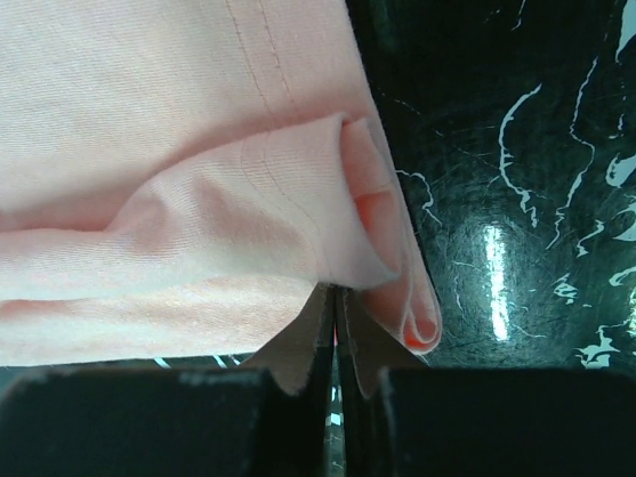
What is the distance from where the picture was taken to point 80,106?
0.12 m

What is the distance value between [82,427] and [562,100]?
3.93 inches

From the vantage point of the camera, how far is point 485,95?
0.09 metres

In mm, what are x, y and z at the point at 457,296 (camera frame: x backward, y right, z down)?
(-143, 45, 19)

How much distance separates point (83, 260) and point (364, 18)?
0.348 ft

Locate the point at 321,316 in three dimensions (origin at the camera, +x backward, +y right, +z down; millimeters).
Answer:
(-110, 1, 19)

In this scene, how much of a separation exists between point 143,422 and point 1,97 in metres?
0.12

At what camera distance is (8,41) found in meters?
0.11

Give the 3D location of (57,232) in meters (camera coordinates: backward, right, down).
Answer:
(-0.145, -0.083, -0.002)

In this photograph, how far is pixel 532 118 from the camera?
0.313ft

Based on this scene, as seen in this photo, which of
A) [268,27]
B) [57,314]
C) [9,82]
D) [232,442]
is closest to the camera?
[232,442]

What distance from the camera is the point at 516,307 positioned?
14.0cm

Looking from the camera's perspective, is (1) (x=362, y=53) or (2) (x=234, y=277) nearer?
(1) (x=362, y=53)

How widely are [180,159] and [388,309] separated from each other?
0.235 ft

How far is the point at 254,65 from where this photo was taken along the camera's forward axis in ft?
0.33

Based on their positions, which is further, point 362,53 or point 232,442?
point 362,53

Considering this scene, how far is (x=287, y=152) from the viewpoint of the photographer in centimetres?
10.3

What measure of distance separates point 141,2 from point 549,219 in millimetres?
110

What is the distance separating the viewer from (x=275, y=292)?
14.5cm

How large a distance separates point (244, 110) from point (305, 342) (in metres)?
0.06

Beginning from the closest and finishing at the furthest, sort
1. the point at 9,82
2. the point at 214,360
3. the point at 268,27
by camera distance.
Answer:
the point at 268,27 → the point at 9,82 → the point at 214,360

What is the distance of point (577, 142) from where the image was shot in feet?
0.32

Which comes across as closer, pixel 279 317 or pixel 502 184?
pixel 502 184
